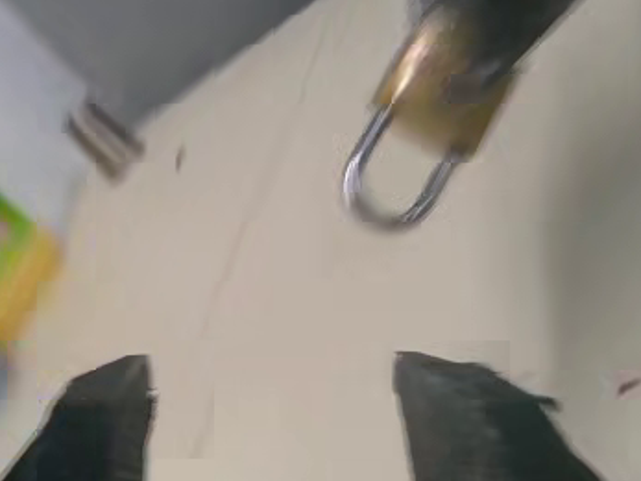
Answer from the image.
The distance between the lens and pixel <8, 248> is 58.2cm.
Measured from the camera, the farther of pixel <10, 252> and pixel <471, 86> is pixel <10, 252>.
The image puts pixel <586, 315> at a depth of 22.7cm.
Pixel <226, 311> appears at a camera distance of 37.1cm.
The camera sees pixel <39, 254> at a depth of 60.4cm.
